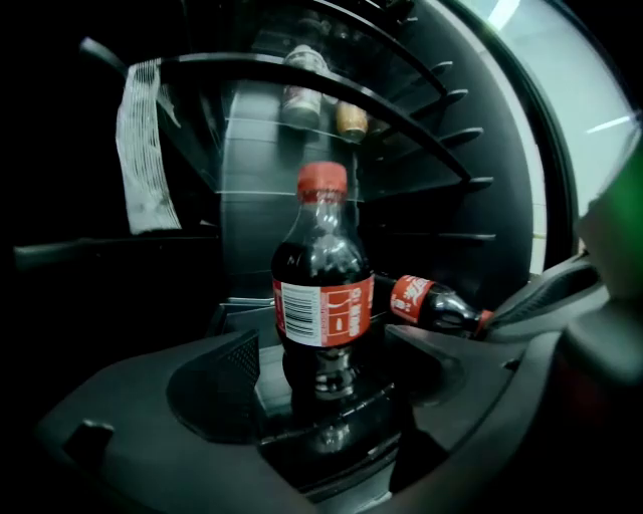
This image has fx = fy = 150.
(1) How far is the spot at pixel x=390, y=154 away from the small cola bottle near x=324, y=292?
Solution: 30.2cm.
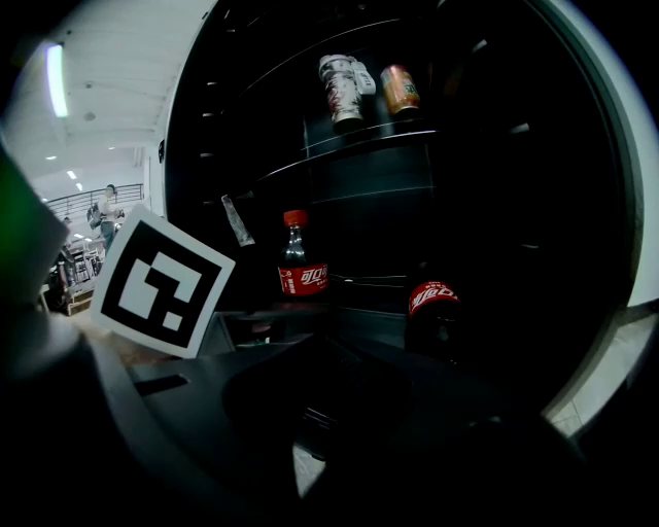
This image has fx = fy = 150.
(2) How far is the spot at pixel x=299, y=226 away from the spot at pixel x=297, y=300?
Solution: 8.3cm.
